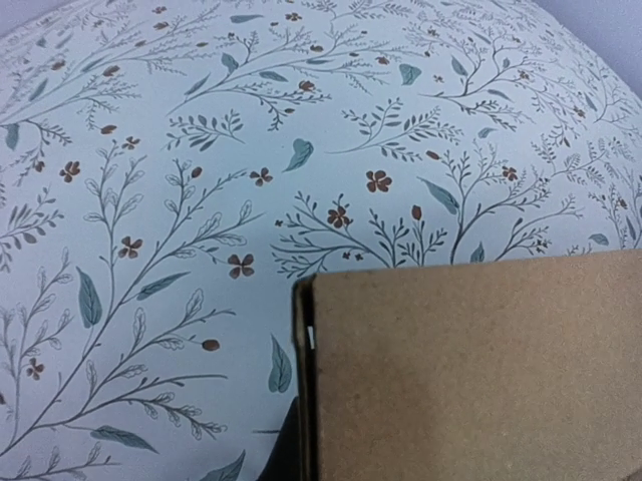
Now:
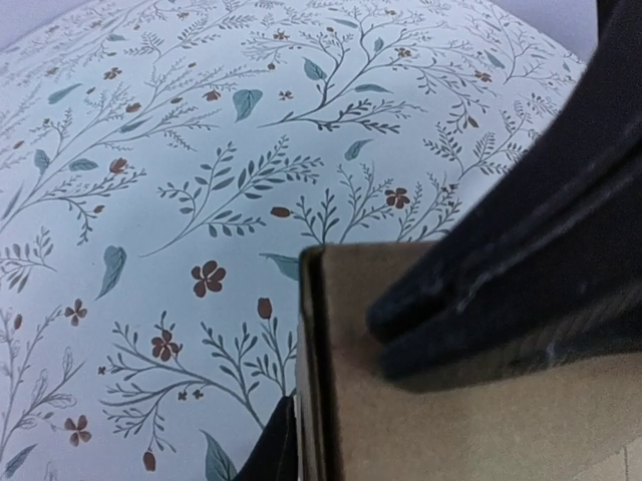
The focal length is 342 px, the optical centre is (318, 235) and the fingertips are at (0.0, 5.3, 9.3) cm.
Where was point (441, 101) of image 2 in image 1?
[547, 120]
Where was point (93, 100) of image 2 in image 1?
[278, 32]
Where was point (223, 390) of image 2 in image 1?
[378, 259]
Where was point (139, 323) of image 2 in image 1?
[320, 196]
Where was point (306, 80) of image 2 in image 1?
[453, 73]
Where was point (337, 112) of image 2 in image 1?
[474, 103]
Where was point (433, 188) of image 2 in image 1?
[533, 176]
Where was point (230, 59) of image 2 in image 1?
[395, 38]
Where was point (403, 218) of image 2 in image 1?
[512, 188]
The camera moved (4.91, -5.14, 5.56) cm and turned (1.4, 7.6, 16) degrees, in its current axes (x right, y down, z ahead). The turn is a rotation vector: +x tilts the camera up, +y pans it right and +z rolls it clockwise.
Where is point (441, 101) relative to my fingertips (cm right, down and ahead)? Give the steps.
Match in image 1: (547, 120)
Lens distortion: too large to triangulate
Estimated depth ≈ 22.9 cm
Right of the camera ≈ 9.2 cm
Down from the camera ≈ -9.9 cm
From the fingertips = (right, down, depth) − fingertips = (9.2, -9.9, 22.9) − (0.0, 5.3, 9.3) = (9.2, -15.2, 13.6) cm
Would the fingertips close on that exact spot? no
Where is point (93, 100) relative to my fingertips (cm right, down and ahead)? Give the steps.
Match in image 1: (278, 32)
Lens distortion: too large to triangulate
Estimated depth ≈ 20.1 cm
Right of the camera ≈ -16.5 cm
Down from the camera ≈ -9.9 cm
From the fingertips = (right, down, depth) − fingertips = (-16.5, -9.9, 20.1) − (0.0, 5.3, 9.3) = (-16.5, -15.2, 10.8) cm
Would the fingertips close on that exact spot? no
